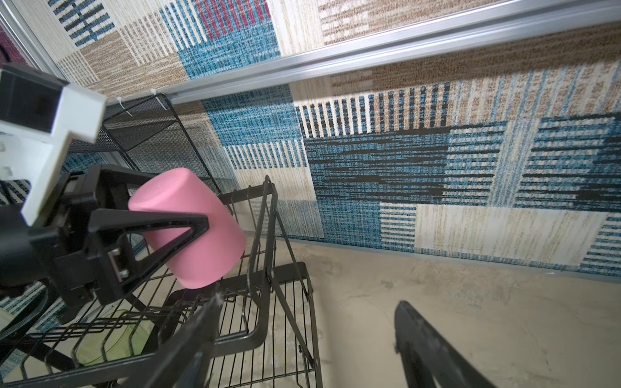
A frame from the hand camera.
TCP delta to the opaque pink tumbler at pixel [175, 191]: 11.6 centimetres left, 0.4 centimetres up, 10.6 centimetres forward.
